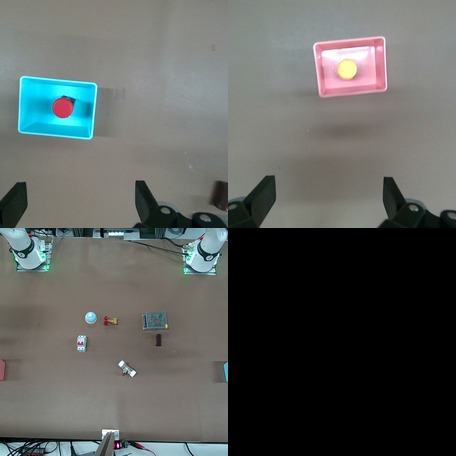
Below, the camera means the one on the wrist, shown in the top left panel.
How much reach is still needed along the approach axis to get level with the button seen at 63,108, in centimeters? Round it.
18
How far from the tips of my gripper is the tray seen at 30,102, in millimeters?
265
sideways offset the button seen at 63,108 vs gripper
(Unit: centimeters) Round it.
4 left
